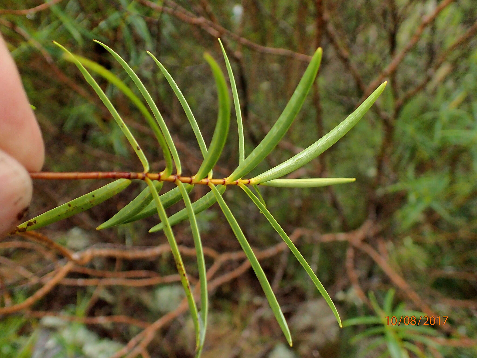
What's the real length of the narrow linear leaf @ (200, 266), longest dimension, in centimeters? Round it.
Approximately 3 cm
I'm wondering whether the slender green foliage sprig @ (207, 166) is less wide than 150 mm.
Yep
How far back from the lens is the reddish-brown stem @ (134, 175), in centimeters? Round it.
Approximately 7 cm
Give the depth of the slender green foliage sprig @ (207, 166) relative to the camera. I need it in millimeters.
Approximately 65 mm
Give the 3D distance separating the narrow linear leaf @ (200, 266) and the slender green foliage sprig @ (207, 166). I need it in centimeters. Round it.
Approximately 2 cm
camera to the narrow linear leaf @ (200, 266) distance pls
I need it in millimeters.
Approximately 64 mm
